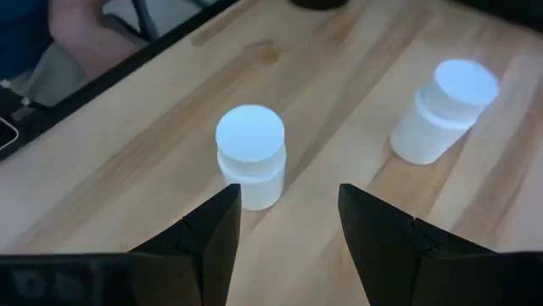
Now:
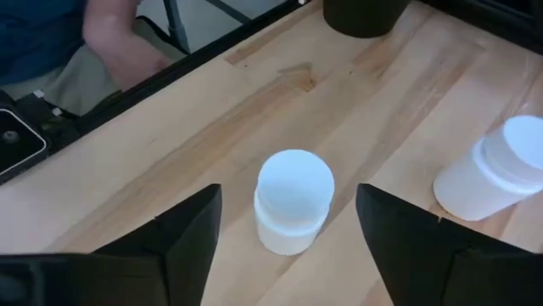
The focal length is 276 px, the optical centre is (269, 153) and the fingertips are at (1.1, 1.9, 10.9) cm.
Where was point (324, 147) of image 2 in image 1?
[288, 113]
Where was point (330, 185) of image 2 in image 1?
[282, 133]
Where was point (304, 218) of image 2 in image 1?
[263, 164]
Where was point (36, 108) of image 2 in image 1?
[6, 99]
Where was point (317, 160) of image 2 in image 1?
[269, 113]
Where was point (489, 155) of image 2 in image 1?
[428, 99]
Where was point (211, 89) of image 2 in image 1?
[179, 70]
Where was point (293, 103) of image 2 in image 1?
[257, 75]
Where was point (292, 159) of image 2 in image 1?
[246, 114]
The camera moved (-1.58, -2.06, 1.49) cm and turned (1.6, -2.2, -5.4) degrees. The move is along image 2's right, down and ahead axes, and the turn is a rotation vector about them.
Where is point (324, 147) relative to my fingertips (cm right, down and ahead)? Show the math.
In image 1: (288, 113)
Lens distortion: small
Without the rotation = (288, 113) rotated by (-1.6, 2.2, 5.4) degrees = (302, 123)
Shift in y = 123 - 147 = -24 px
Pixels from centre = 123 - 153 = -30 px
Depth = (focal length · move down - pixels from centre · move ahead) / shift = (276 · (-2.06) - (-30) · 1.49) / (-24) = (-568.56 - (-44.7)) / (-24) = -523.86 / (-24) = 21.8 cm
Right of the camera = (x - centre x) · depth / focal length = (324 - 269) · 21.8 / 276 = 4.3 cm
Down from the camera = (y - centre y) · depth / focal length = (147 - 153) · 21.8 / 276 = -0.5 cm
From the fingertips = (right, down, depth) - fingertips = (4.3, -0.5, 21.8) - (1.1, 1.9, 10.9) = (3.2, -2.4, 10.9) cm
Between the fingers? no
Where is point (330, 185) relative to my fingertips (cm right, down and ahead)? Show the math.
In image 1: (282, 133)
Lens distortion: small
Without the rotation = (282, 133) rotated by (-1.6, 2.2, 5.4) degrees = (294, 142)
Shift in y = 142 - 185 = -43 px
Pixels from centre = 142 - 153 = -11 px
Depth = (focal length · move down - pixels from centre · move ahead) / shift = (276 · (-2.06) - (-11) · 1.49) / (-43) = (-568.56 - (-16.39)) / (-43) = -552.17 / (-43) = 12.8 cm
Right of the camera = (x - centre x) · depth / focal length = (330 - 269) · 12.8 / 276 = 2.8 cm
Down from the camera = (y - centre y) · depth / focal length = (185 - 153) · 12.8 / 276 = 1.5 cm
From the fingertips = (right, down, depth) - fingertips = (2.8, 1.5, 12.8) - (1.1, 1.9, 10.9) = (1.7, -0.4, 1.9) cm
Between the fingers? no
